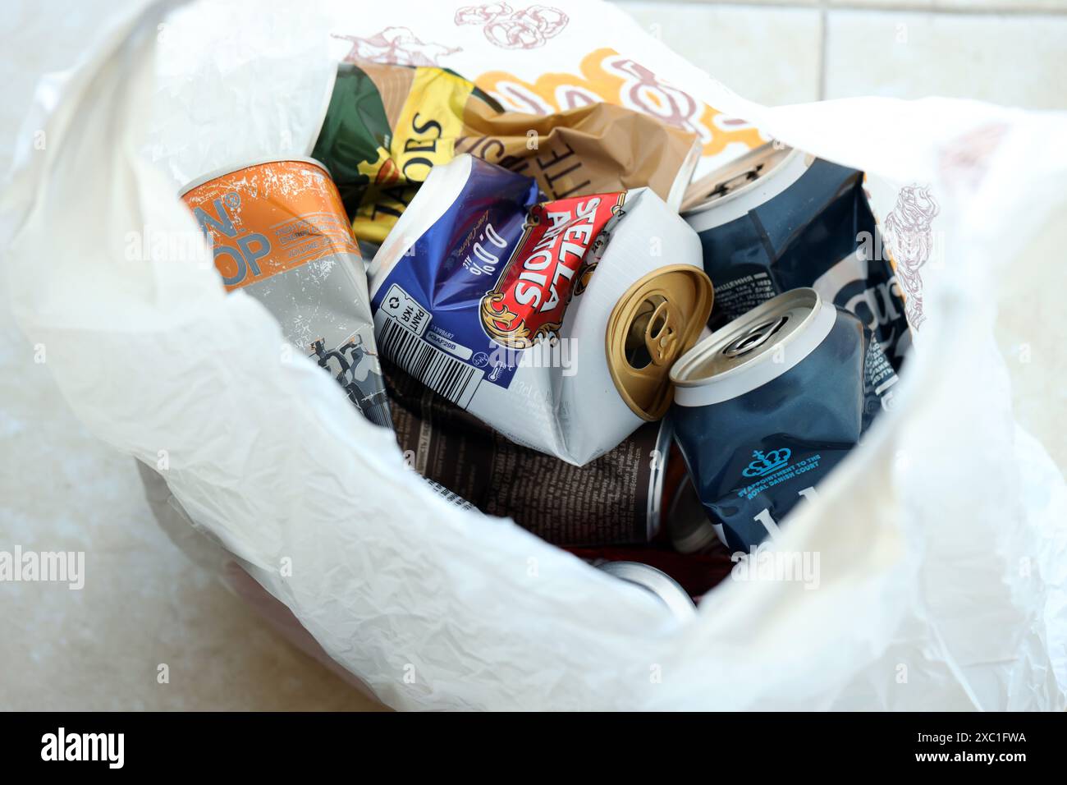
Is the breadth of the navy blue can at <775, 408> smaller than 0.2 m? Yes
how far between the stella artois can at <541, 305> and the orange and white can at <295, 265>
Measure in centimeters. Around 8.3 cm
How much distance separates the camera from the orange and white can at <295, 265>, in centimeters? Around 45.9 cm
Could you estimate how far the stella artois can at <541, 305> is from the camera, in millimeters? Around 472 mm
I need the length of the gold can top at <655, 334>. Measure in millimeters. Around 52 mm
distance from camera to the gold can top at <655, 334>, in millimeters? Around 482 mm
